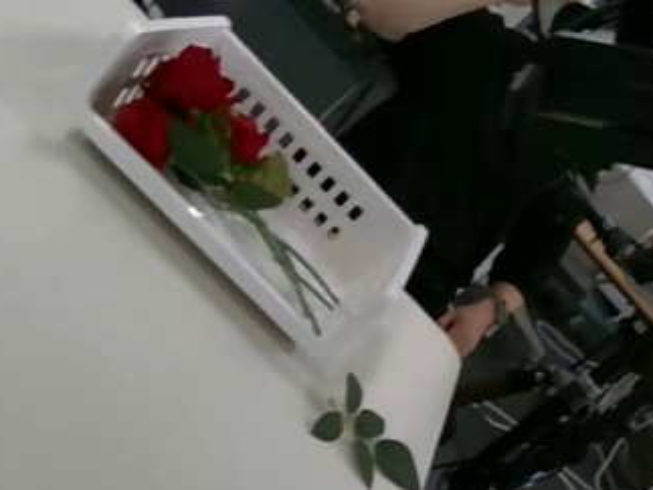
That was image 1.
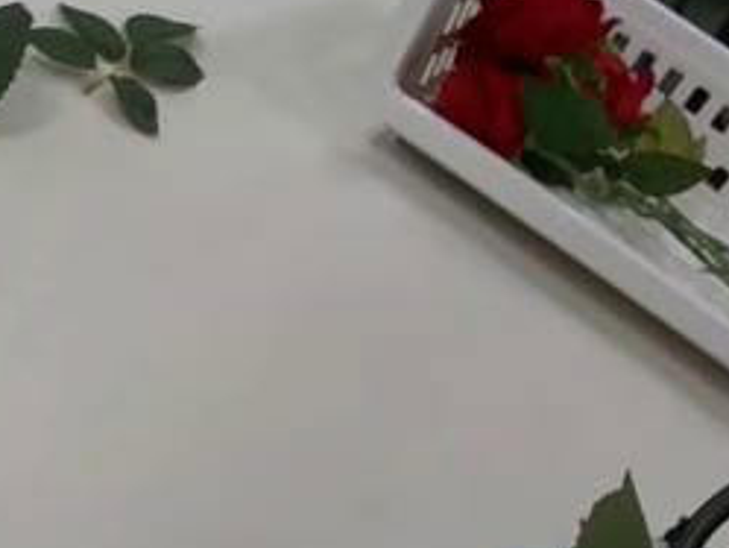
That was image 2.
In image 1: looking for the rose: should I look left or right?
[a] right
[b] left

b

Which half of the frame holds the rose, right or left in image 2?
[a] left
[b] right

b

